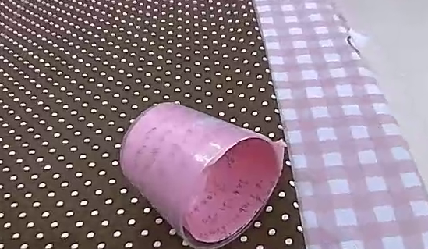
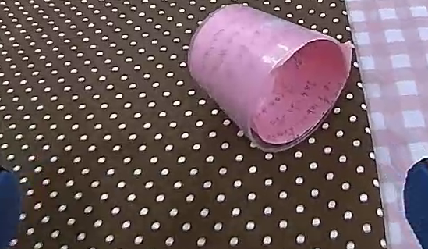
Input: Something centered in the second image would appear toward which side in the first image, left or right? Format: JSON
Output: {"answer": "left"}
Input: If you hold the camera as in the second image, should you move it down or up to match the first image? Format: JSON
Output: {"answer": "up"}
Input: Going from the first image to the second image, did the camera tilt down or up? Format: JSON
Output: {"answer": "down"}
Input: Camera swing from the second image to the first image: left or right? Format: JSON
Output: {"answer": "right"}
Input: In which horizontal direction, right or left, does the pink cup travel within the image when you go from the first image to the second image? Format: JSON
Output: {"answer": "right"}
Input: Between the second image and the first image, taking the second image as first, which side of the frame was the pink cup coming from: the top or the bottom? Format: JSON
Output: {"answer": "the top"}
